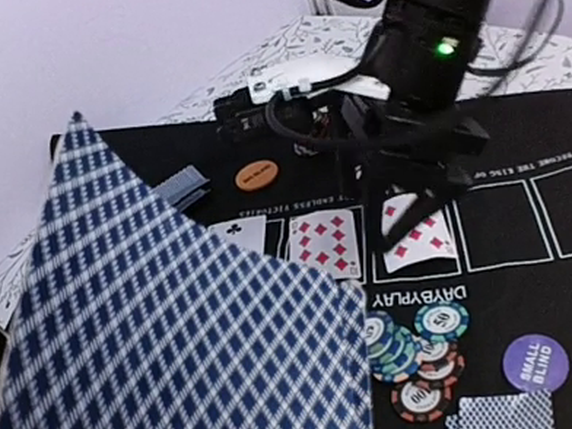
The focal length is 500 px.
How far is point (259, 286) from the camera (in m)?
0.083
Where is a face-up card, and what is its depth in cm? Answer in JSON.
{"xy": [321, 238], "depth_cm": 43.2}
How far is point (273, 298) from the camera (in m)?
0.084
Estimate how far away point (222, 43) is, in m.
0.766
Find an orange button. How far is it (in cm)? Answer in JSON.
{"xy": [257, 174], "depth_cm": 53.6}
